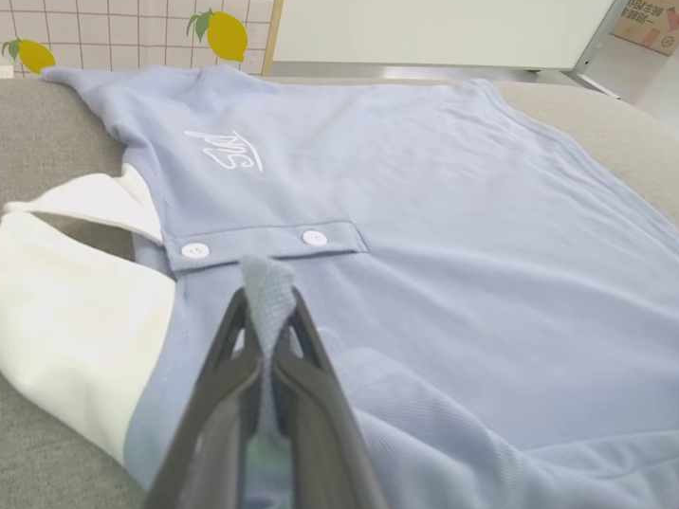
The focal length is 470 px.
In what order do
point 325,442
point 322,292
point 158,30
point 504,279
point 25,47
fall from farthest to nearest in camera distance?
point 158,30
point 25,47
point 504,279
point 322,292
point 325,442

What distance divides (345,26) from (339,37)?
0.029 meters

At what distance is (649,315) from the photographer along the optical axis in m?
0.302

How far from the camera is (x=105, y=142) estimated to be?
0.273m

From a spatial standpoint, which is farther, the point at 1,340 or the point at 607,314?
the point at 607,314

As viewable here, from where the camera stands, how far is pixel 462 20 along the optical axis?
4.346 feet

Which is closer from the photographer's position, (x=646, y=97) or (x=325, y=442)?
(x=325, y=442)

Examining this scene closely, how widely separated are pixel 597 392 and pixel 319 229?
0.522ft

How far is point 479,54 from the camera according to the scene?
1449 millimetres

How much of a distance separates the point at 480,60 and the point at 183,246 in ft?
4.808

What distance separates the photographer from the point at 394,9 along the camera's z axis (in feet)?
3.917

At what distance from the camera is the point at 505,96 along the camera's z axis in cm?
54.2

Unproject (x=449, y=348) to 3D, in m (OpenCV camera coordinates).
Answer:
(0.052, 0.045, 0.236)

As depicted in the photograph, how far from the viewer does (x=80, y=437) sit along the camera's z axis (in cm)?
15.3

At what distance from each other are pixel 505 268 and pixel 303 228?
12.1 centimetres

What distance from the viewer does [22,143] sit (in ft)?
0.825

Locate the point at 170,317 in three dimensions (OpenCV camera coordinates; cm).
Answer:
(-6.6, 2.5, 17.3)

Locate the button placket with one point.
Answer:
(261, 245)
